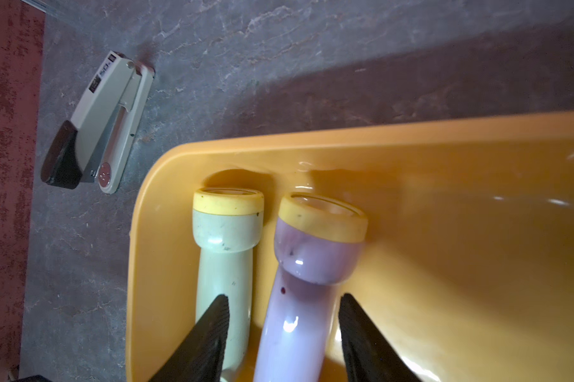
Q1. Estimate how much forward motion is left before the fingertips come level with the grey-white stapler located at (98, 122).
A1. Roughly 16.1 cm ahead of the tips.

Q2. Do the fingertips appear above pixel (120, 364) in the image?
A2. Yes.

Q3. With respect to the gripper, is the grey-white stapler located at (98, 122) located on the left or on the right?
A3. For the grey-white stapler located at (98, 122), it's left.

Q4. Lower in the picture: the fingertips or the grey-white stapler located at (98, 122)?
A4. In the picture, the fingertips appear lower than the grey-white stapler located at (98, 122).

